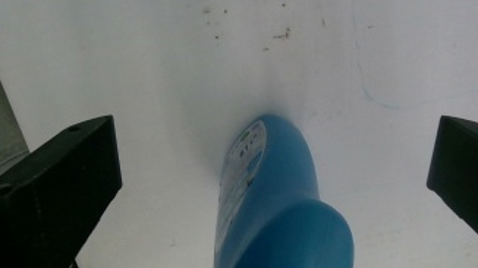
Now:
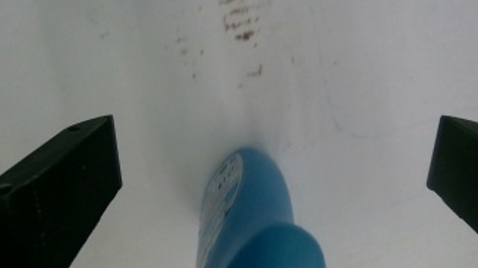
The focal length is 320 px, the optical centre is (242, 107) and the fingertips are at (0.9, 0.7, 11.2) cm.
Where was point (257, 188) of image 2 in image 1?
[281, 160]
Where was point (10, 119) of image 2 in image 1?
[31, 78]
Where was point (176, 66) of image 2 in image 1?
[198, 26]
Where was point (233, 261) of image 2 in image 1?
[256, 238]
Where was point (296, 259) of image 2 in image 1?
[323, 241]
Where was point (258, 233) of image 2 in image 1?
[283, 211]
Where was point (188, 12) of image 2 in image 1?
out of view
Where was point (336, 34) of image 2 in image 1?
out of view
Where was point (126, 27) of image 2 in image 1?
out of view
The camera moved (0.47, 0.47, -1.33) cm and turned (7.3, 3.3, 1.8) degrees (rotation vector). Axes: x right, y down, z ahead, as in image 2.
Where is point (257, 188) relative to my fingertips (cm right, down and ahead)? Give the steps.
In image 1: (281, 160)
Lens distortion: small
Corrected for the turn = (281, 160) rotated by (-7.3, -3.3, -1.8) degrees = (266, 202)
Disparity in y = 202 - 188 = 14 px
Pixels from centre = 202 - 107 = 95 px
Depth = (focal length × move down - pixels from centre × move ahead) / disparity = (320 × 0.47 - 95 × (-1.33)) / 14 = (150.4 - (-126.35)) / 14 = 276.75 / 14 = 19.8 cm
Right of the camera = (x - centre x) × depth / focal length = (257 - 242) × 19.8 / 320 = 0.9 cm
Down from the camera = (y - centre y) × depth / focal length = (188 - 107) × 19.8 / 320 = 5.0 cm
From the fingertips = (right, down, depth) - fingertips = (0.9, 5.0, 19.8) - (0.9, 0.7, 11.2) = (0.0, 4.3, 8.6) cm
Between the fingers? no
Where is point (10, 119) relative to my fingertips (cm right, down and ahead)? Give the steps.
In image 1: (31, 78)
Lens distortion: small
Corrected for the turn = (31, 78) rotated by (-7.3, -3.3, -1.8) degrees = (4, 126)
Disparity in y = 126 - 119 = 7 px, too small to triangulate
Depth by eye ≈ 27.0 cm
Right of the camera ≈ -19.8 cm
Down from the camera ≈ 1.0 cm
From the fingertips = (right, down, depth) - fingertips = (-19.8, 1.0, 27.0) - (0.9, 0.7, 11.2) = (-20.7, 0.3, 15.8) cm
Between the fingers? no
